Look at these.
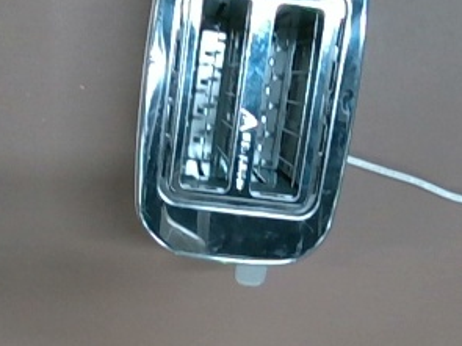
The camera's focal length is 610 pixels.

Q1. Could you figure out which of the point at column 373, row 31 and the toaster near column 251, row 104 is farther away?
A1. The point at column 373, row 31

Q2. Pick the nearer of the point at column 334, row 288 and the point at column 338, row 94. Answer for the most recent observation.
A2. The point at column 338, row 94

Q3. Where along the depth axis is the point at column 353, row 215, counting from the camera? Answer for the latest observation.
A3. 25.3 inches

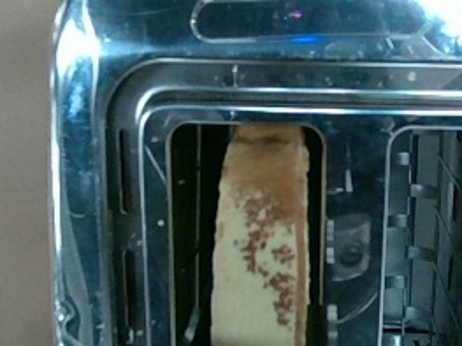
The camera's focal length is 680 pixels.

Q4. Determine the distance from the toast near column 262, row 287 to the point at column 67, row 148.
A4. 2.4 inches

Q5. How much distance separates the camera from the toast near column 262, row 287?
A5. 5.4 inches

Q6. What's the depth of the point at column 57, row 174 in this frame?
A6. 6.8 inches

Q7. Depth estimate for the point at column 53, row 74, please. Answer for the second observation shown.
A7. 6.5 inches

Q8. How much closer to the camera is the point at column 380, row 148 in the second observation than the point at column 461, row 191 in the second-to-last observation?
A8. 19.3 inches

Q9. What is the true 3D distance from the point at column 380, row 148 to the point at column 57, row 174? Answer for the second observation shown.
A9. 3.1 inches

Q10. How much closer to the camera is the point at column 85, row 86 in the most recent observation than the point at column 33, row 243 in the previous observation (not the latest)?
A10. 18.0 inches

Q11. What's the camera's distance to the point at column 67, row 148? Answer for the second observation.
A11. 6.6 inches

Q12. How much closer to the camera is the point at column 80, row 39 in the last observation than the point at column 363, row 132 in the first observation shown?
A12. 18.5 inches

